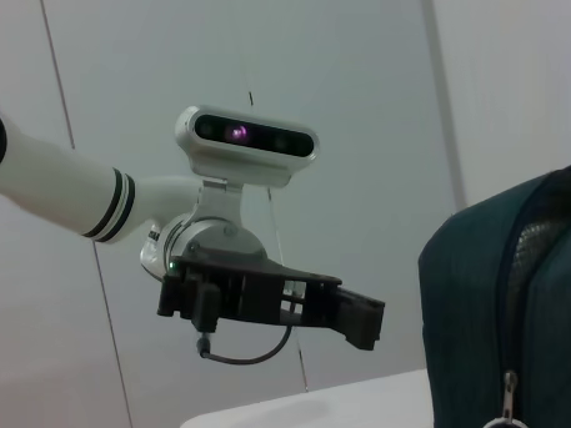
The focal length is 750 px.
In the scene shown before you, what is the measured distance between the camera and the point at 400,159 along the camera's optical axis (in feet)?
4.89

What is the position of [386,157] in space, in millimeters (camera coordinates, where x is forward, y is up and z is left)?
(1490, 111, -199)

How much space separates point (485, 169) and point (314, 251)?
0.37 meters

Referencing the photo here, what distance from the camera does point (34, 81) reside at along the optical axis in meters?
1.48

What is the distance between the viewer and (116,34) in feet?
4.82

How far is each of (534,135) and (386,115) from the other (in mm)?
406

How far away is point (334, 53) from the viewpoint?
1.47m

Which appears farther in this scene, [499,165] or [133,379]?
[133,379]

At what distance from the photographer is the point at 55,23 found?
1465mm

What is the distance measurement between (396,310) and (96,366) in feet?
2.01

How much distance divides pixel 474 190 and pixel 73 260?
791 millimetres

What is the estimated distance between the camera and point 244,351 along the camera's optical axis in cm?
152.8

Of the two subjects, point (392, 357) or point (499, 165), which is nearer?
point (499, 165)

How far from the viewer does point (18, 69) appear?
147.3cm

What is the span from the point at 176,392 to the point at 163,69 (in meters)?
0.65

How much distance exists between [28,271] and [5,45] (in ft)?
1.47

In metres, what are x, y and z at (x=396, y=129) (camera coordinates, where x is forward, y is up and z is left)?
(1.484, 0.167, -0.218)

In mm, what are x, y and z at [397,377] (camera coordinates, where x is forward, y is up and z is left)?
(809, -173, -119)

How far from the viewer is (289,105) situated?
148.1cm

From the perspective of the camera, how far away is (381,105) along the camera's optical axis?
1.48 metres
